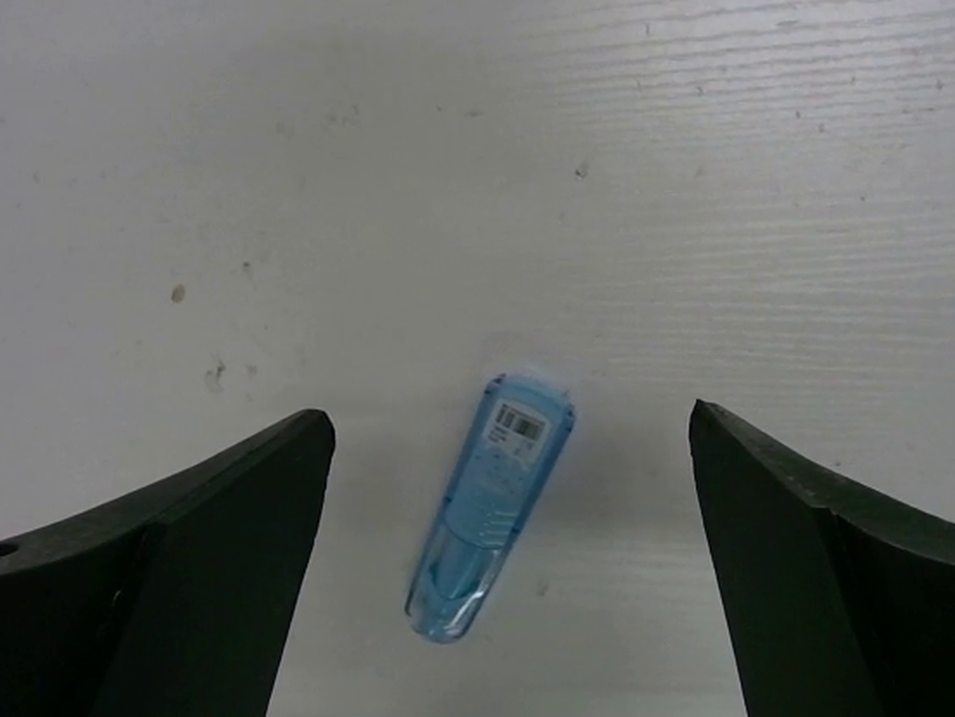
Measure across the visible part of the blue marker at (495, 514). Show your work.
True size ≈ 2.5 cm
Opposite edges: (443, 494), (524, 526)
Apparent size = √((524 - 443)² + (526 - 494)²) = 87 px
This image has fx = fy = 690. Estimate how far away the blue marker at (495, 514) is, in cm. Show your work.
Distance from the camera = focal length × true size / apparent size = 690 × 2.5 / 87 = 19.8 cm
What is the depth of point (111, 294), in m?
0.212
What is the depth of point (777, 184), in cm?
18.5
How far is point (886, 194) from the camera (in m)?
0.182
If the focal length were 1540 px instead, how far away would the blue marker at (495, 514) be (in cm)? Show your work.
Distance from the camera = focal length × true size / apparent size = 1540 × 2.5 / 87 = 44.3 cm
